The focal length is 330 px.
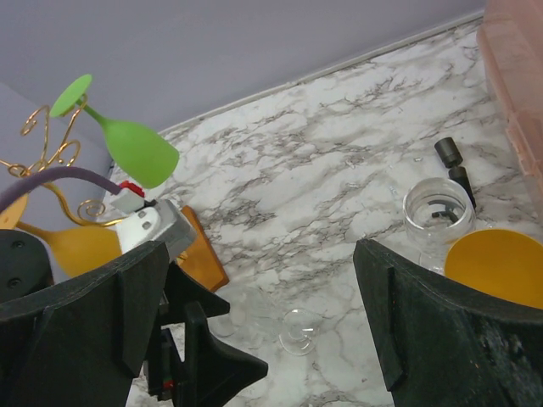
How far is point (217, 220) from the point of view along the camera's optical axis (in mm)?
688

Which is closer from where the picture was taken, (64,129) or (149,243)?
(149,243)

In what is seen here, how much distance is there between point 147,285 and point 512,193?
1.642ft

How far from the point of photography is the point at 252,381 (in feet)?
0.943

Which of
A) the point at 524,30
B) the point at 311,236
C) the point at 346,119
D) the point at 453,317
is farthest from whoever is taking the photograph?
the point at 346,119

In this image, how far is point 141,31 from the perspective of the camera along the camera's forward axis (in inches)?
27.17

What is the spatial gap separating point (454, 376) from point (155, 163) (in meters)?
0.501

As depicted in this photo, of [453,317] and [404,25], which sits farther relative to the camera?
[404,25]

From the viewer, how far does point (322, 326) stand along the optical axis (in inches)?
19.37

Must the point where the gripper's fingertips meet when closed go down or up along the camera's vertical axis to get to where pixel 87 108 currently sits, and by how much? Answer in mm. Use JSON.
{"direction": "up", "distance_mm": 151}

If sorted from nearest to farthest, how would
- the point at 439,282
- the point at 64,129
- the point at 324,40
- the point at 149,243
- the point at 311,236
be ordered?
the point at 439,282, the point at 149,243, the point at 311,236, the point at 324,40, the point at 64,129

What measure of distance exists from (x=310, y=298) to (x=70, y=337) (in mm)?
468

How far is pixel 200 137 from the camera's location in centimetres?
84.5

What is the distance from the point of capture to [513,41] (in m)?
0.364

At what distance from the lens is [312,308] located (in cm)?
51.2

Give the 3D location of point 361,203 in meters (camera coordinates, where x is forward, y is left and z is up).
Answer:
(0.553, -0.146, 0.004)

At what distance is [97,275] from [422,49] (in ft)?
2.357

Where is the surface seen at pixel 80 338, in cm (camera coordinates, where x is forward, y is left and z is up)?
(8.3, 4.9, -3.4)

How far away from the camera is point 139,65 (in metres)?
0.766

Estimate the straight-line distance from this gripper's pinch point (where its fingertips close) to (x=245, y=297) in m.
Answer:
0.451

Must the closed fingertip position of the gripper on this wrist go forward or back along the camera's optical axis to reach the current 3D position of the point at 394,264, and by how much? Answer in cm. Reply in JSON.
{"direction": "back", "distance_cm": 4.0}

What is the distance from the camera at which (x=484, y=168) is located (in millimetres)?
486

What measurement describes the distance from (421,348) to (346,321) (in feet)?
1.384

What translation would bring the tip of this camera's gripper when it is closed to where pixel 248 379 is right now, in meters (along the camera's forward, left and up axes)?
(0.134, 0.016, -0.129)

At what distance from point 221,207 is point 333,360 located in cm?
37.3

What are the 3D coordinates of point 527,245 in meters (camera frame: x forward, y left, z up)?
(0.280, -0.215, -0.034)

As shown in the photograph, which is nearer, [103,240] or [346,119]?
[103,240]
